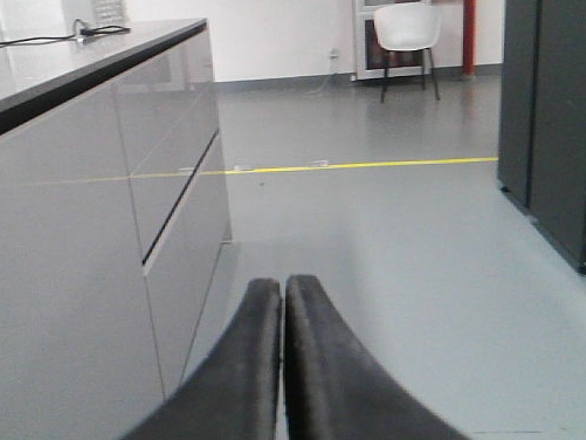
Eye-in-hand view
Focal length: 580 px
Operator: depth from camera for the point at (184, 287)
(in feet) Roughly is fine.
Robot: 5 ft
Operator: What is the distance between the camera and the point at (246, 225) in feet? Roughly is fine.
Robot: 9 ft
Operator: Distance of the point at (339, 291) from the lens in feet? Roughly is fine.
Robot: 7 ft
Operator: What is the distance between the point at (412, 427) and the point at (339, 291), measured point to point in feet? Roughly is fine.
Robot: 7 ft
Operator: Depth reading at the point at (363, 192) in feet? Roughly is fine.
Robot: 10 ft
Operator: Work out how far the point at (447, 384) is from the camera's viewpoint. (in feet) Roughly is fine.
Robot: 5 ft
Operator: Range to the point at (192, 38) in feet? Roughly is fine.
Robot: 6 ft
